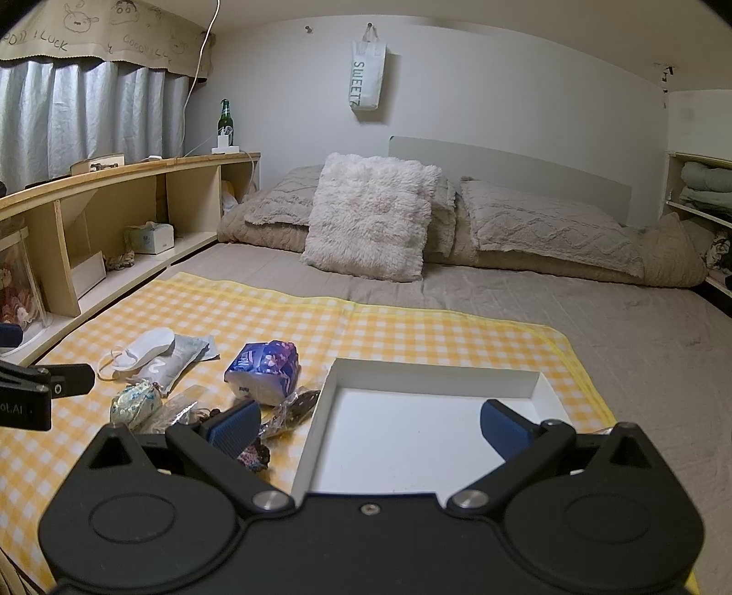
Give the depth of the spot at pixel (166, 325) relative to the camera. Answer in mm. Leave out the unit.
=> 616
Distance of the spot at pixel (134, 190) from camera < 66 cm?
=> No
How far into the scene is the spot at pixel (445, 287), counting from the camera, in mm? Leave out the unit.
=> 925
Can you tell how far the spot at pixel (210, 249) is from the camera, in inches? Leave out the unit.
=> 43.0
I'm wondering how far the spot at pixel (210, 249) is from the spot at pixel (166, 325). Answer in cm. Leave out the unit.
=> 55.5
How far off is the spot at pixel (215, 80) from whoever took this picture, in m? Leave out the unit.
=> 1.303
